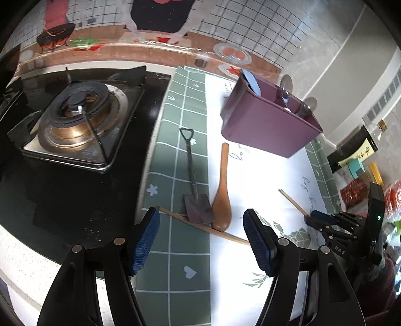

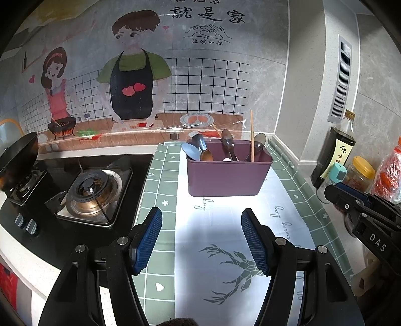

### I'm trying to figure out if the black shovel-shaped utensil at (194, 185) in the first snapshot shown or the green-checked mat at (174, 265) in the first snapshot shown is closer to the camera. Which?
the green-checked mat

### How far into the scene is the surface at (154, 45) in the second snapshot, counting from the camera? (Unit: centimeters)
35.6 cm

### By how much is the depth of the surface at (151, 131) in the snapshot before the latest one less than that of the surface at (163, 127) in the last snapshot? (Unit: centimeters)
30.7 cm

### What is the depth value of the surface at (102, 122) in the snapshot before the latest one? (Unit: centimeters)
20.6 cm

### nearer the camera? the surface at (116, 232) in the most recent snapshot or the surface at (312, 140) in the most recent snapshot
the surface at (116, 232) in the most recent snapshot

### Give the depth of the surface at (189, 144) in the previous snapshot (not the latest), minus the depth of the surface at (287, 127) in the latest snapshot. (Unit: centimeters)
-24.1 cm

